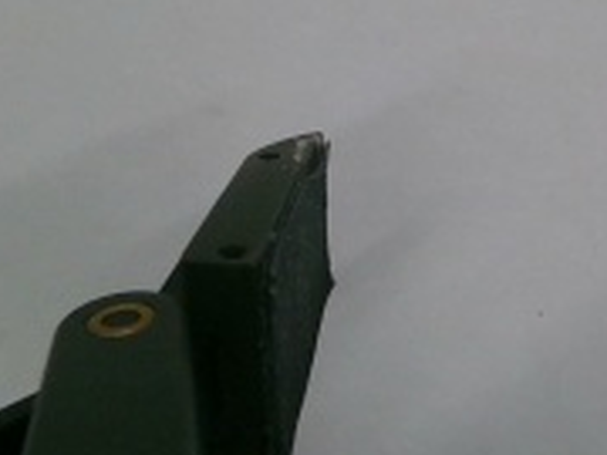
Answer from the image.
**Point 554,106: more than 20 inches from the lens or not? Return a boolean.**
false

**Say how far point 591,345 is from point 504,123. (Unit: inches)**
2.2 inches

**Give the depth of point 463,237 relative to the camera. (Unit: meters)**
0.158 meters

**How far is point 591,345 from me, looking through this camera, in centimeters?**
15.4 centimeters

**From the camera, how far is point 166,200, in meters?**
0.151 meters

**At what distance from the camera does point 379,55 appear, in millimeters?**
169 millimeters

